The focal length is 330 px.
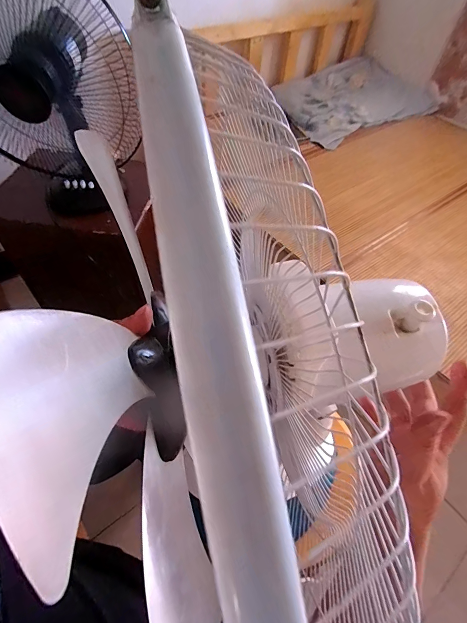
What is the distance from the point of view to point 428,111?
1.590 m

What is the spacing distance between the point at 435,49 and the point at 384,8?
0.345 metres

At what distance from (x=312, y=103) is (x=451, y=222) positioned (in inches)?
31.51

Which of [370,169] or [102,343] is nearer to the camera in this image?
[102,343]

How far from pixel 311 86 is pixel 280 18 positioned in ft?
0.924

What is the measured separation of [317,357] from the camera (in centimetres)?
21.3

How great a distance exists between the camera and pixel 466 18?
1.413 m

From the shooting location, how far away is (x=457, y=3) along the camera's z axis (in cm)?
141.8

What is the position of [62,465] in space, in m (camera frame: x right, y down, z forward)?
(-0.065, 0.059, 0.127)

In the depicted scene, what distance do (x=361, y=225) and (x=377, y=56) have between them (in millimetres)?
1277

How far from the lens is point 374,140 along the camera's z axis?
1397mm

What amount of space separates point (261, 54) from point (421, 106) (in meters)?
0.825

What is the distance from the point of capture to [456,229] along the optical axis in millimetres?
1041

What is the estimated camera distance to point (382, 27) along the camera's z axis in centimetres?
163.8

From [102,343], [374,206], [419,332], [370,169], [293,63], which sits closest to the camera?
[102,343]

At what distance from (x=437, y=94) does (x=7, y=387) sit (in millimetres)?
2067

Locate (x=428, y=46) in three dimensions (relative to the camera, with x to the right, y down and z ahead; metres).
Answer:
(0.903, -1.229, 1.552)

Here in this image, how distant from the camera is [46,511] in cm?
11.4

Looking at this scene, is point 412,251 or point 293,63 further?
point 293,63

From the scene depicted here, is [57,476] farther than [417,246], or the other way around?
[417,246]

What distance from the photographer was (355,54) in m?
1.649

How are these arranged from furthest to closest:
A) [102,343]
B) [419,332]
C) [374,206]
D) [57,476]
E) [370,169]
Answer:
[370,169] > [374,206] > [419,332] > [102,343] > [57,476]

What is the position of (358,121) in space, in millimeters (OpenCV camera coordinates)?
(555, -841, 1483)
